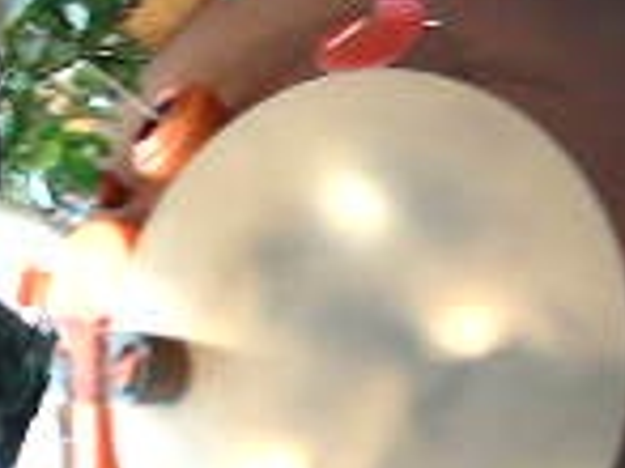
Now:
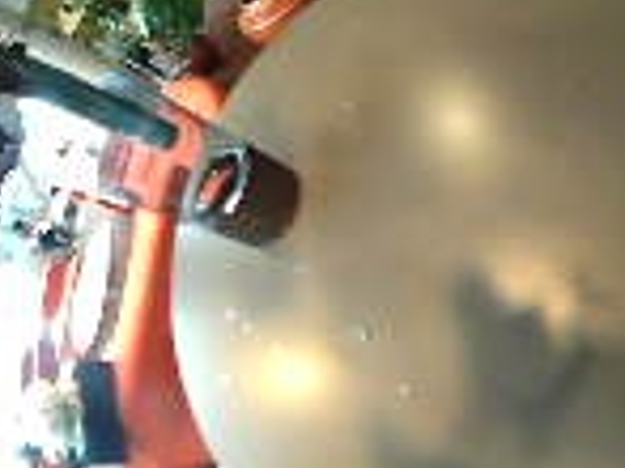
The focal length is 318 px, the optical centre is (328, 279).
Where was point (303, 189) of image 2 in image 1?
[198, 349]
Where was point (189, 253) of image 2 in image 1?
[120, 415]
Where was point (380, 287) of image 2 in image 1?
[257, 424]
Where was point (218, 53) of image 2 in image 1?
[123, 185]
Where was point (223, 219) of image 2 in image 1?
[139, 394]
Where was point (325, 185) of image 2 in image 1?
[208, 349]
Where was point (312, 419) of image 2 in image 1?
out of view
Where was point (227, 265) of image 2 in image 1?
[155, 420]
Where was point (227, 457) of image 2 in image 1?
out of view
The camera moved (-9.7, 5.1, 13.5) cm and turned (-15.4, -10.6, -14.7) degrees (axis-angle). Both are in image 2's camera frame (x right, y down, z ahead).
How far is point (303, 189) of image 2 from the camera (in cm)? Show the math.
Same point in image 1: (198, 349)
Lens distortion: too large to triangulate
Depth by eye: about 39.0 cm
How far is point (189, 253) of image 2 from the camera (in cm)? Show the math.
Same point in image 1: (120, 415)
Lens distortion: too large to triangulate
Depth by eye: about 53.3 cm
